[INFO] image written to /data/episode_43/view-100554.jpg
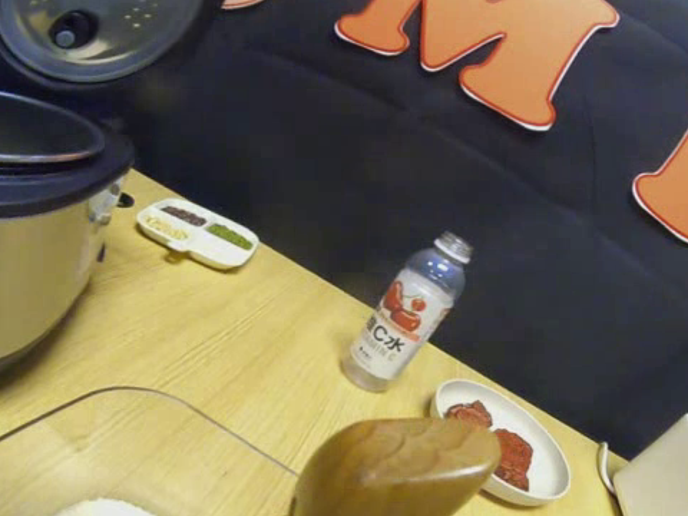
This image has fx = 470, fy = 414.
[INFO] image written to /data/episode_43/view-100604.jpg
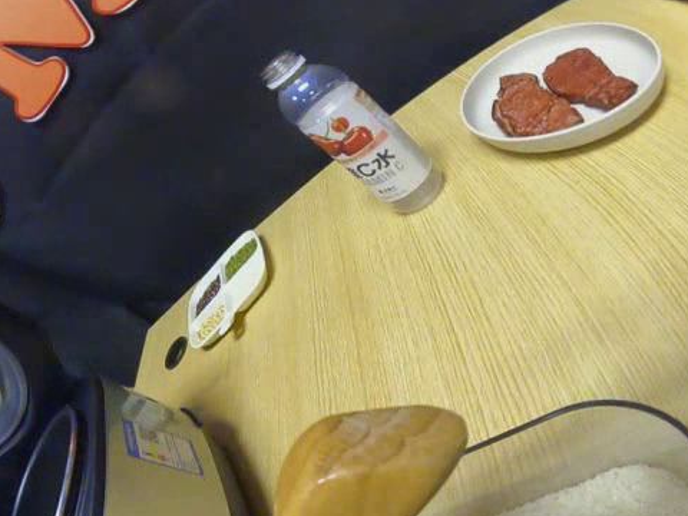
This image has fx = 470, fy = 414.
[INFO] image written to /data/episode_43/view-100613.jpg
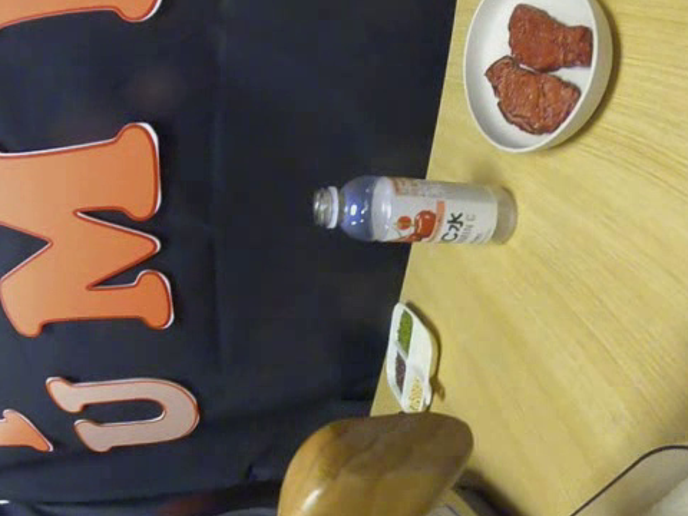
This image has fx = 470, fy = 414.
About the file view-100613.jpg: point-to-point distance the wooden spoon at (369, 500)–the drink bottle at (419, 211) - 34.2 cm.
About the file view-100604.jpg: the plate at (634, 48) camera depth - 31.4 cm.
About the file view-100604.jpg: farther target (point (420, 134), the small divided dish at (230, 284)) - The small divided dish at (230, 284).
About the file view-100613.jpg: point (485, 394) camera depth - 49.0 cm.
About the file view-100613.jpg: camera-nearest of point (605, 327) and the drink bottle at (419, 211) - Point (605, 327).
